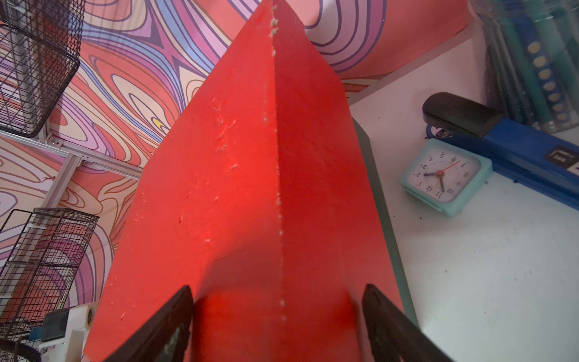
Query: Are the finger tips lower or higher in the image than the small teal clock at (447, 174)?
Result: Lower.
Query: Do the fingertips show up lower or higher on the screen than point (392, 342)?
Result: Higher.
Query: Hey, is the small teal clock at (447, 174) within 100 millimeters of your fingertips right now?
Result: No.
